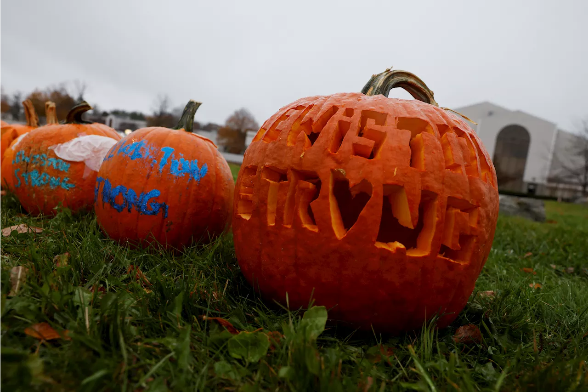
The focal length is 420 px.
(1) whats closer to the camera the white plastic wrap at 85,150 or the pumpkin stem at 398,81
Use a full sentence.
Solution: From the camera's viewpoint, the closer of the white plastic wrap at 85,150 and the pumpkin stem at 398,81 is the pumpkin stem.
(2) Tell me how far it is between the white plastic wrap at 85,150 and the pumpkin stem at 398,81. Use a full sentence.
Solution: distance from the white plastic wrap at 85,150 to the pumpkin stem at 398,81 is roughly 574 mm
